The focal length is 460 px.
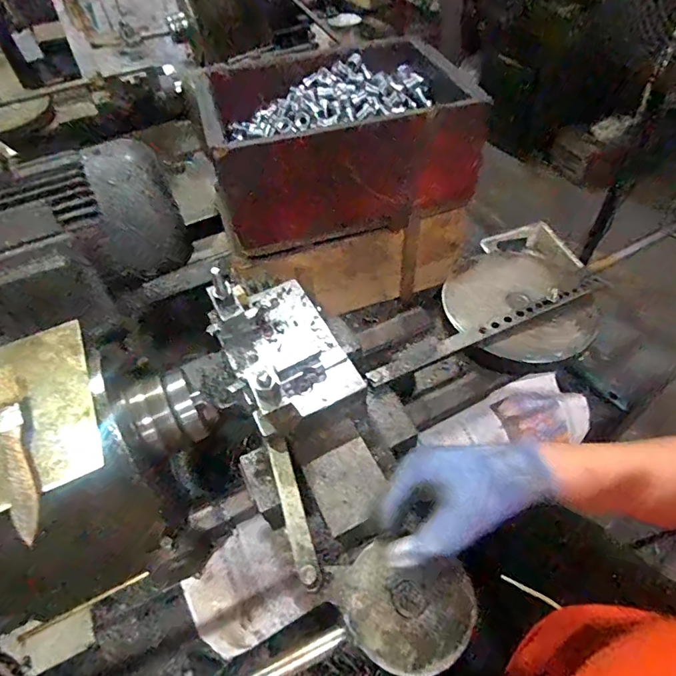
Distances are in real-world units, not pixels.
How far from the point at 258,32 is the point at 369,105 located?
766 mm

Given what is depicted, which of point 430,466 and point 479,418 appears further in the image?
point 479,418

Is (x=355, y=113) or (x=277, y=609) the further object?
(x=355, y=113)

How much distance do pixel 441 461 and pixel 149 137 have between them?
1092 mm

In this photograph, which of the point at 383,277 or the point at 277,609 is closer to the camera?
the point at 277,609

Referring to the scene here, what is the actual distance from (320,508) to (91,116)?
1.11 meters

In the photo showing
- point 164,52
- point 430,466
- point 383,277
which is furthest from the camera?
point 164,52

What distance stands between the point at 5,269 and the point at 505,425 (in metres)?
0.62

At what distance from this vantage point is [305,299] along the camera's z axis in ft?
1.77

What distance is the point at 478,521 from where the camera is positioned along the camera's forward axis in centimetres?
31.0

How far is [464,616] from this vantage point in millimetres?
358

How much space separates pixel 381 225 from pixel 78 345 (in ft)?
1.40

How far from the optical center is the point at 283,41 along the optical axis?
119.7 centimetres

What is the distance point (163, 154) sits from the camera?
3.700 ft

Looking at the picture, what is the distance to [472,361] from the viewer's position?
22.34 inches

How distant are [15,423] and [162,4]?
2625 millimetres

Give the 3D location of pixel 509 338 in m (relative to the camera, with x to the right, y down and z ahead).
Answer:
(0.204, 0.000, 0.548)

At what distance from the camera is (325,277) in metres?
0.70

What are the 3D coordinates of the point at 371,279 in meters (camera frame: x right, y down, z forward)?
(0.054, -0.093, 0.736)

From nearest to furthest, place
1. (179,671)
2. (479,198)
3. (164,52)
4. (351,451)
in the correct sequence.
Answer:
(351,451), (179,671), (479,198), (164,52)

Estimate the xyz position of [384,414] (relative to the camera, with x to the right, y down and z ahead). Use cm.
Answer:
(5.0, 8.3, 49.9)

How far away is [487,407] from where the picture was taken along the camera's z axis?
60.4 centimetres

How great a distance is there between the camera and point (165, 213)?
2.029ft
